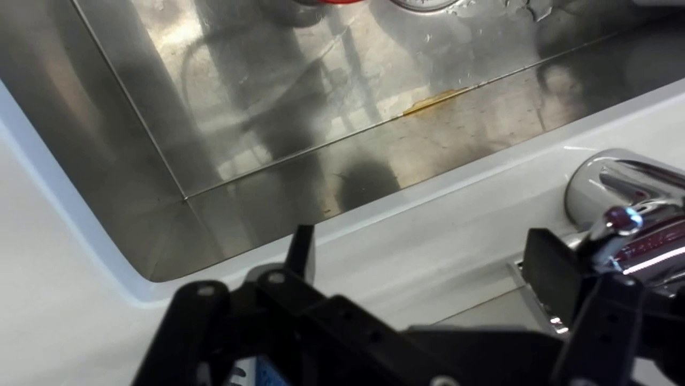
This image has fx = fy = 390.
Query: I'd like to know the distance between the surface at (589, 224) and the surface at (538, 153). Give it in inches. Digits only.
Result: 2.1
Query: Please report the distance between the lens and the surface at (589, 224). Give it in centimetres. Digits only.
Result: 23.5
